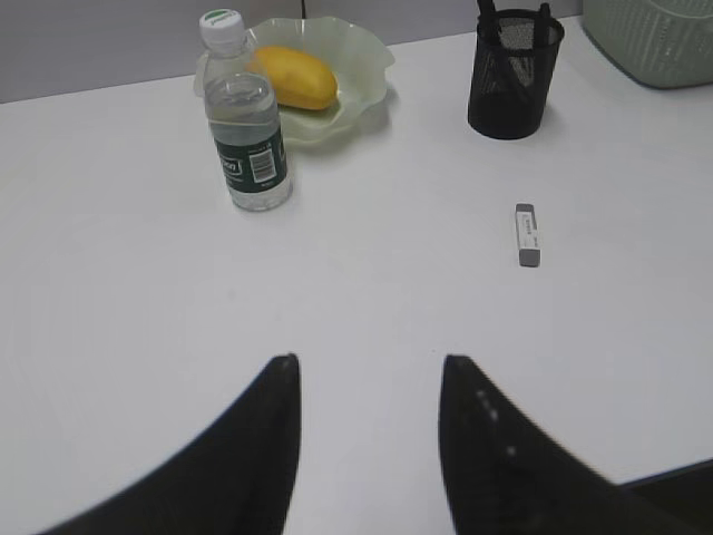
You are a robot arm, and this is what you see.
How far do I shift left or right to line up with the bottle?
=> Left: 0.094 m
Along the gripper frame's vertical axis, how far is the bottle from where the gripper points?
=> Up: 0.032 m
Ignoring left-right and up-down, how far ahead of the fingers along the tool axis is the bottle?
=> 0.330 m
